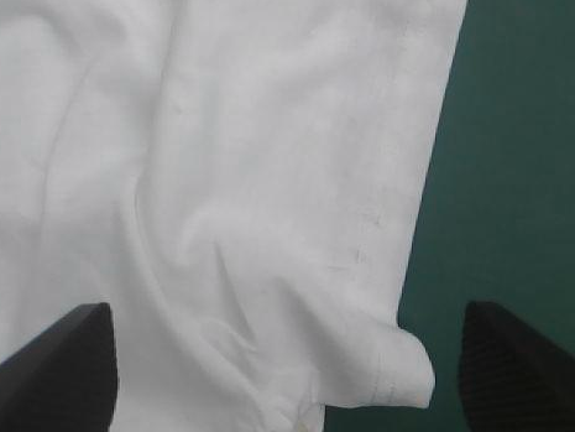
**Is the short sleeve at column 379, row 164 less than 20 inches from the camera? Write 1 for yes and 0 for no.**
1

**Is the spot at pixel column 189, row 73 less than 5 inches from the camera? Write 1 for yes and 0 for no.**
0

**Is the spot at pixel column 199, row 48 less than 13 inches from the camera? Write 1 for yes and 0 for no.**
1

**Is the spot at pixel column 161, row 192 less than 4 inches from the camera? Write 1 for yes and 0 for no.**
0

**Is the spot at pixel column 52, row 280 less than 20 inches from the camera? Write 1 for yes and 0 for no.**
1

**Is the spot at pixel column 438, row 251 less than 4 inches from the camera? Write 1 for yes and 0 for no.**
0

